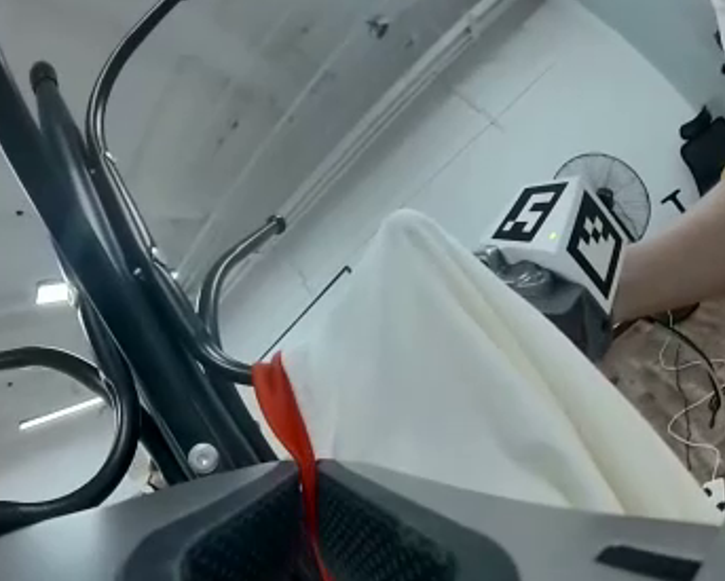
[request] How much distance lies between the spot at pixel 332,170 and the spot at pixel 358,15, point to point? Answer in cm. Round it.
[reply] ~164 cm
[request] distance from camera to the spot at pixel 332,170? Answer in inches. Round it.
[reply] About 114 in.
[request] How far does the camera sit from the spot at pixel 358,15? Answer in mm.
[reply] Depth: 2658 mm.
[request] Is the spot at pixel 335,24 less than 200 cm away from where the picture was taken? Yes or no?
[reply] no
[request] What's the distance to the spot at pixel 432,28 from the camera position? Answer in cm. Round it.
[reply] 268 cm or so.
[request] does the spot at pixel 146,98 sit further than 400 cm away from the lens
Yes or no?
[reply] no
